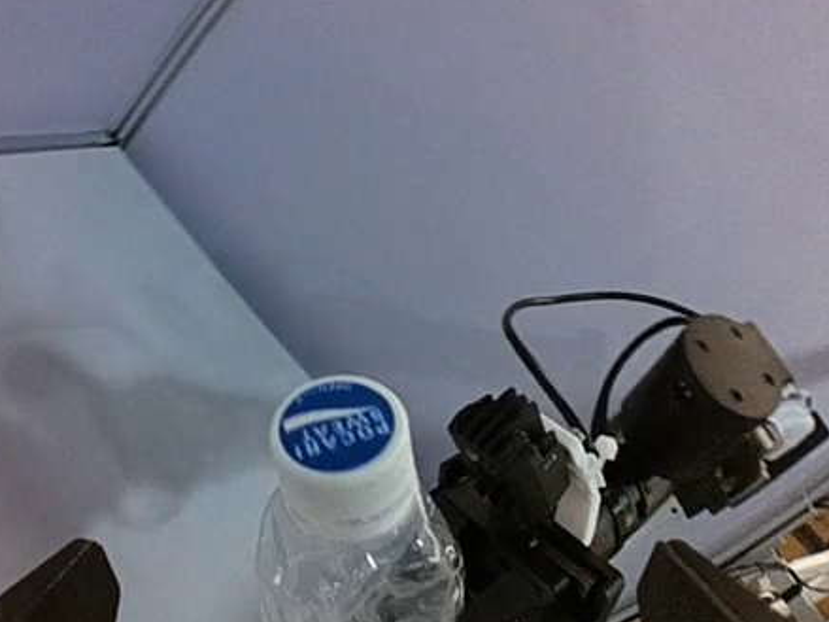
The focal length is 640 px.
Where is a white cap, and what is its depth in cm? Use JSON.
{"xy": [338, 430], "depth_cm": 12.9}
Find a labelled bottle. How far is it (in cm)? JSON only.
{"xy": [361, 571], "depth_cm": 14.0}
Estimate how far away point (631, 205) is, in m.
0.707
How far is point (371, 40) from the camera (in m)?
0.779
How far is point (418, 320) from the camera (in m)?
0.815
